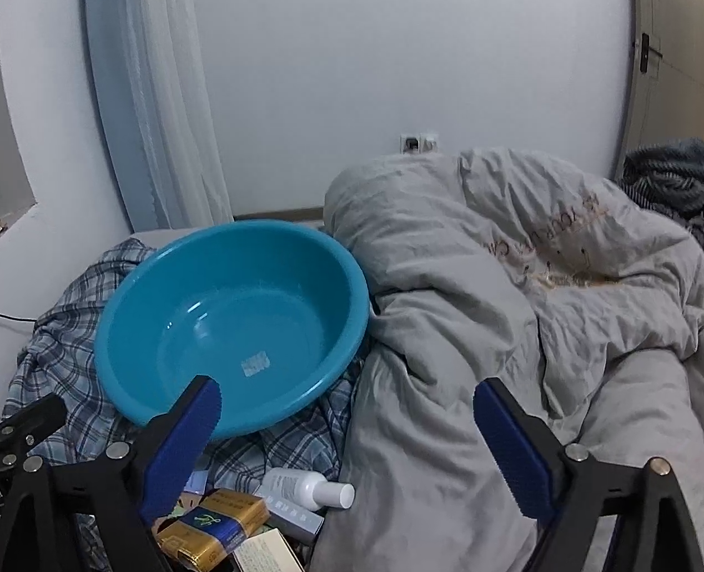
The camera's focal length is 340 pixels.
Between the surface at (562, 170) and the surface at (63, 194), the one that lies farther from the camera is the surface at (63, 194).
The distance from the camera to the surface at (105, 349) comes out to 32.0 cm.
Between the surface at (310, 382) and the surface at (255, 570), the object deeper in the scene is the surface at (310, 382).
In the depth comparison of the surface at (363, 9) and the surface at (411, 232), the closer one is the surface at (411, 232).
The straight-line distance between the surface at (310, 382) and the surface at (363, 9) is 135.6 cm.
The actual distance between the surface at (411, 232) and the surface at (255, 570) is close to 38.9 cm.
